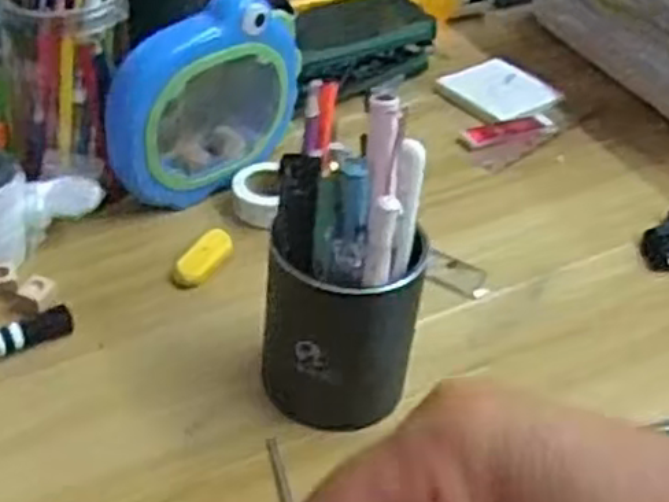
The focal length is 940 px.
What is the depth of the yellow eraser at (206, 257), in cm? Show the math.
Edge pixels: (175, 285), (228, 233)
Actual span: about 4.8 cm
Span in pixels = sqrt((228 - 175)^2 + (285 - 233)^2) = 74 px
Depth = focal length * actual span / span in pixels = 940 * 4.8 / 74 = 61.0 cm
